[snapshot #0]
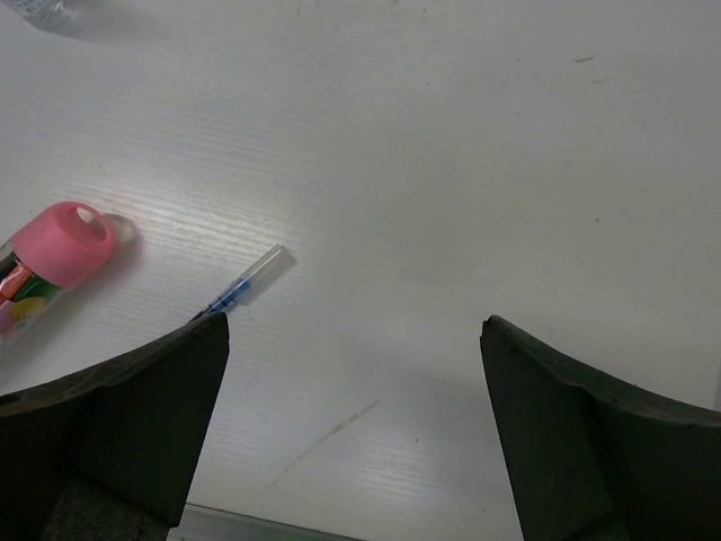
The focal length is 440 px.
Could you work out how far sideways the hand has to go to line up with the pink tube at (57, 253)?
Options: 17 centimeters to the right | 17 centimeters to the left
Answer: 17 centimeters to the left
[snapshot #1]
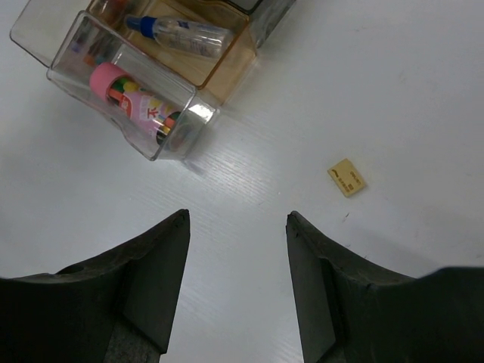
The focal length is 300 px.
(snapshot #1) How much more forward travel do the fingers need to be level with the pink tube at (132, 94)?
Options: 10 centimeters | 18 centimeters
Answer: 18 centimeters
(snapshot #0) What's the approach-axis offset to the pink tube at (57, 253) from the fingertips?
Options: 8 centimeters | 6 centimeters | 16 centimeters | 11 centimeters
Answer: 8 centimeters
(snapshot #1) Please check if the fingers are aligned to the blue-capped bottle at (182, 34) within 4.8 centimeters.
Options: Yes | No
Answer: No
